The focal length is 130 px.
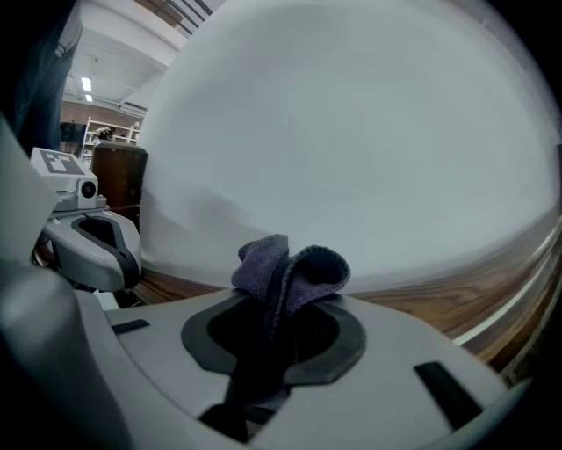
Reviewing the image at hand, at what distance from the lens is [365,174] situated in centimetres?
13.4

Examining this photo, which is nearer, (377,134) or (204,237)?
(377,134)

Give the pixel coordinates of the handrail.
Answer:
[456,295]

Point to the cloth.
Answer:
(289, 269)

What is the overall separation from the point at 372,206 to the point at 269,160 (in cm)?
13.9

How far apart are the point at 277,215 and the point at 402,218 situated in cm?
15.6

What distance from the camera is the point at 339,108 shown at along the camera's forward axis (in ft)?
0.42

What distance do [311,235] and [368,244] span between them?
7.2 centimetres

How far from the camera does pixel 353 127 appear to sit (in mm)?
128

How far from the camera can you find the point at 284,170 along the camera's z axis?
0.16 meters

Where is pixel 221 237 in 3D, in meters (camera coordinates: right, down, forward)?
(-0.092, 0.024, 0.196)

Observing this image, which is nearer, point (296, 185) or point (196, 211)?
point (296, 185)

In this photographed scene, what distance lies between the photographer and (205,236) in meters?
0.20

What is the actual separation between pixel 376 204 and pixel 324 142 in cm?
9.5

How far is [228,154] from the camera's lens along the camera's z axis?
17.5 cm

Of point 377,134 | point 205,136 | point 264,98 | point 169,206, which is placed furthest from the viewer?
point 169,206

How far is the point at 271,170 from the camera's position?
163 millimetres

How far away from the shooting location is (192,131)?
185 millimetres

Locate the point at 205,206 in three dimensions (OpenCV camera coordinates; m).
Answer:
(-0.122, -0.025, 0.197)
